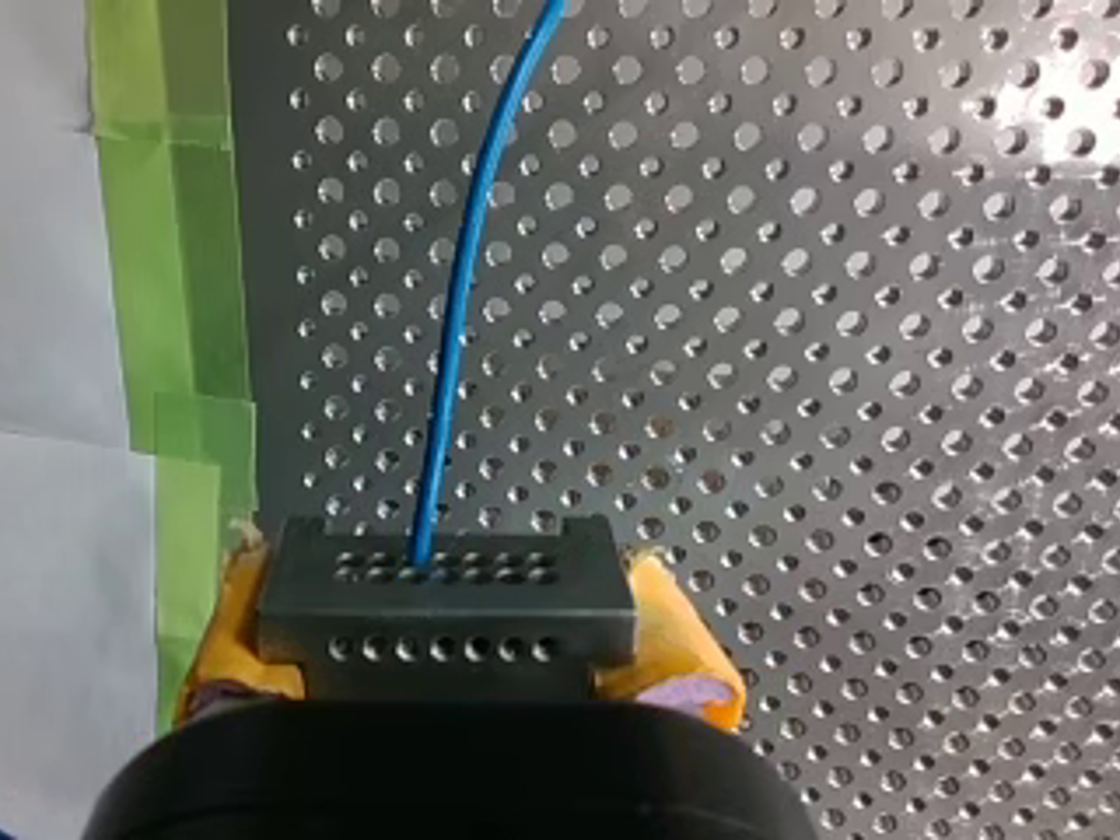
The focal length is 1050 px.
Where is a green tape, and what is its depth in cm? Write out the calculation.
Location: (180, 264)
Edges: (123, 366), (245, 357)
Span in the image = √((245 - 123)² + (366 - 357)²) = 122 px
Real span ≈ 4.9 cm
Distance from the camera = focal length × real span / span in the image = 1050 × 4.9 / 122 = 42.2 cm
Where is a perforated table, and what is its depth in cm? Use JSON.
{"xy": [817, 351], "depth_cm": 36.7}
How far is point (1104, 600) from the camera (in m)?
0.377
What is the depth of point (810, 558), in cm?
38.9
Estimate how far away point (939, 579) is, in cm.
38.4
